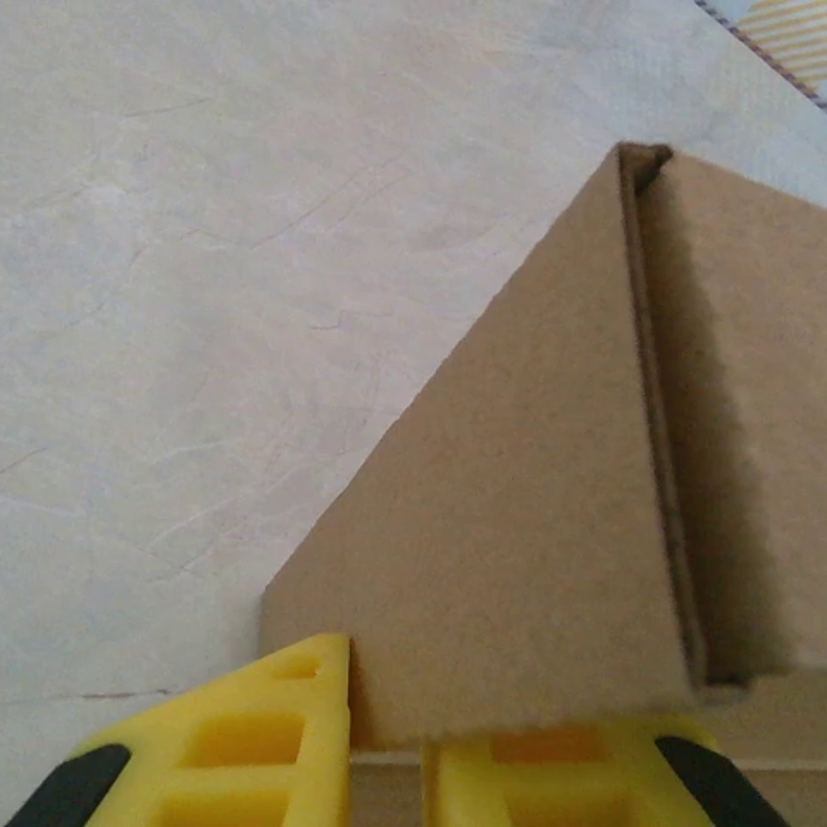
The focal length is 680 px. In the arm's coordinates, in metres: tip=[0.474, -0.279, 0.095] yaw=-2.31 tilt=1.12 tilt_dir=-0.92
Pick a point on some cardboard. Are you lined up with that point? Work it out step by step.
Cardboard: at (659, 490)
Where the gripper would land if lowered straight down: (388, 671)
Offset right in the picture ≈ -0.004 m
Offset up in the picture ≈ -0.005 m (measured in the arm's xy plane; from this camera angle, the point appears above the landing spot)
Picture right, in the arm's axes = (cos(yaw), sin(yaw)) = (cos(-2.31), sin(-2.31)) = (-0.674, -0.739)
Picture up, in the arm's axes = (-sin(yaw), cos(yaw)) = (0.739, -0.674)
Move = offset right × picture right + offset up × picture up = -0.004 × (-0.674, -0.739) + (-0.005) × (0.739, -0.674) = (-0.001, 0.006) m
Goal = tip + move = (0.474, -0.279) + (-0.001, 0.006) = (0.473, -0.273) m
Length of the move = √((-0.001)² + 0.006²) = 0.006 m
Lined up (within 0.02 m)? 0.006 < 0.02, so yes
